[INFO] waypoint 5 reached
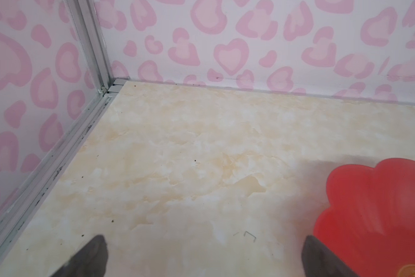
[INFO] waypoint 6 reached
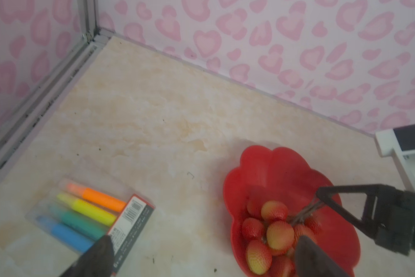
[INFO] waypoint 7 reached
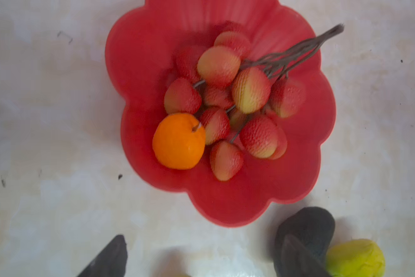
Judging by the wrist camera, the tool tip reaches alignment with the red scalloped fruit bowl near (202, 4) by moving up.
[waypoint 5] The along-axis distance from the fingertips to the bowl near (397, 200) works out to five inches.
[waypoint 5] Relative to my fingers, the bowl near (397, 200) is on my right.
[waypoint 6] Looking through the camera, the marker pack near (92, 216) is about eleven inches away.
